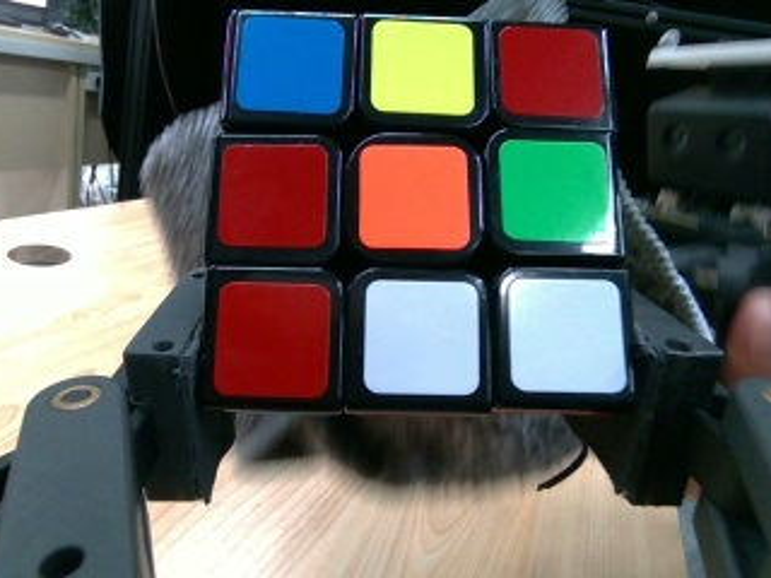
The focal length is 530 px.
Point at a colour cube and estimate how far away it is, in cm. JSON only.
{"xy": [420, 292], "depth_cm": 7.7}
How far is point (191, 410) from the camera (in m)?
0.076
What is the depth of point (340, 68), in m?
0.081
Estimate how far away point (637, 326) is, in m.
0.081
